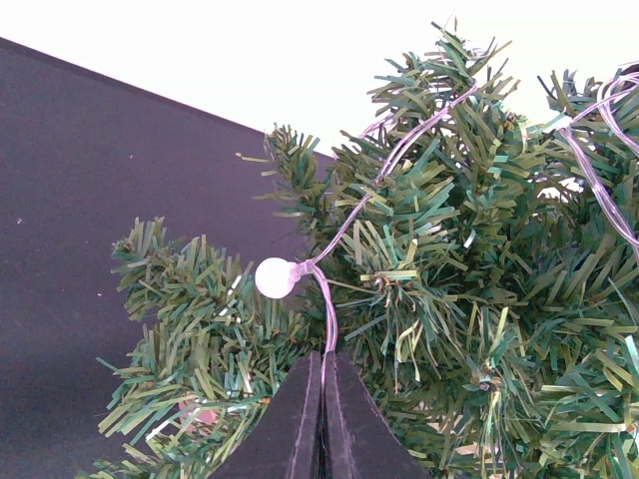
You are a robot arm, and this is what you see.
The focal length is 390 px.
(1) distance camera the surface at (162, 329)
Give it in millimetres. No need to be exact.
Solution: 172 mm
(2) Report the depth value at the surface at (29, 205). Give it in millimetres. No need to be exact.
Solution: 312 mm
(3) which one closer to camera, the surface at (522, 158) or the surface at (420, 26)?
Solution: The surface at (522, 158)
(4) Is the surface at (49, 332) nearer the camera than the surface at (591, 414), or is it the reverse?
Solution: The surface at (591, 414)
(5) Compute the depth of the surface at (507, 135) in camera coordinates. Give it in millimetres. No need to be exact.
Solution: 123 mm
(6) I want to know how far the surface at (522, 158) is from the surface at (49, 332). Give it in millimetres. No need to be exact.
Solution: 316 mm
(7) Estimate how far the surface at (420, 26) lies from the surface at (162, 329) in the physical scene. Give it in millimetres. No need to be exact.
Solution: 518 mm
